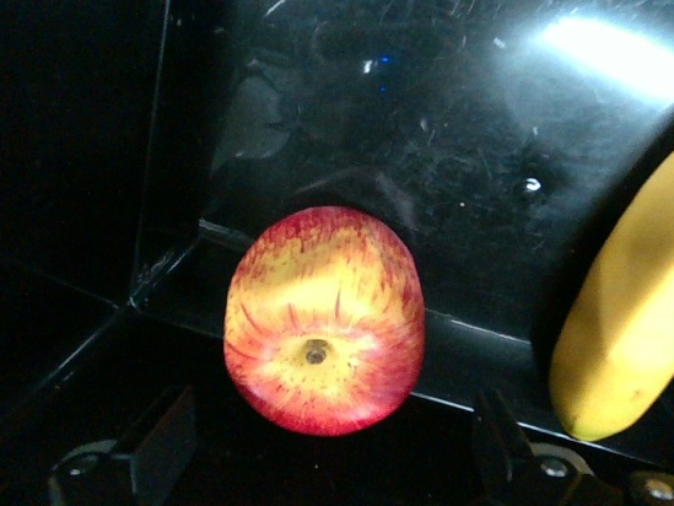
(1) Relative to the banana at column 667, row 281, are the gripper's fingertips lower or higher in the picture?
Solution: Lower.
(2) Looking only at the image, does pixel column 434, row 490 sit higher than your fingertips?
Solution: No.
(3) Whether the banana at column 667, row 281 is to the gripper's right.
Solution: Yes.
